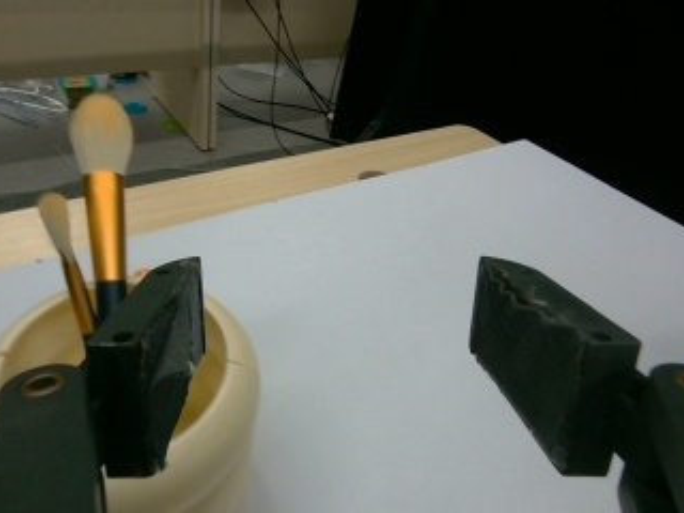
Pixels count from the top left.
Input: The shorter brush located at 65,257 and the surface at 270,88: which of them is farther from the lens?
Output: surface at 270,88
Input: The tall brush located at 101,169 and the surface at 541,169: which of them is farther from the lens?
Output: surface at 541,169
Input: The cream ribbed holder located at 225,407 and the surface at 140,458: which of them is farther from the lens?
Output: cream ribbed holder located at 225,407
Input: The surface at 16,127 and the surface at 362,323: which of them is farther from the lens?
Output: surface at 16,127
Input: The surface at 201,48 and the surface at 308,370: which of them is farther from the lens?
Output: surface at 201,48
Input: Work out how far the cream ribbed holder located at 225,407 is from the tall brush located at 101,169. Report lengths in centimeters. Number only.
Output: 10.7
